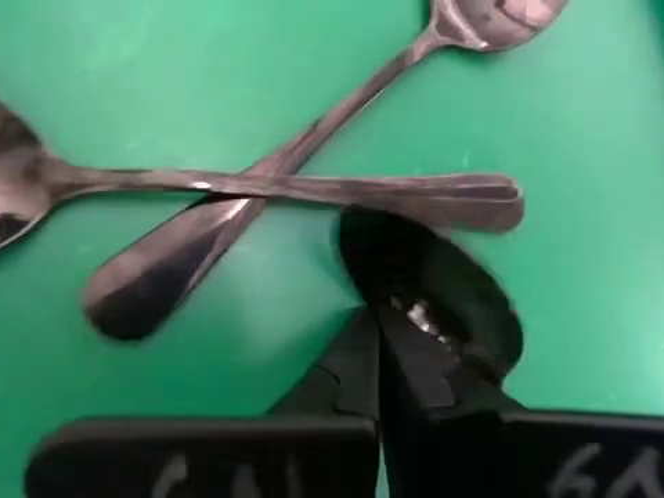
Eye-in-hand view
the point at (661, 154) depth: 0.163m
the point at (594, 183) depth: 0.150m
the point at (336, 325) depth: 0.112m
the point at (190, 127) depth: 0.106m
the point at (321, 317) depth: 0.110m
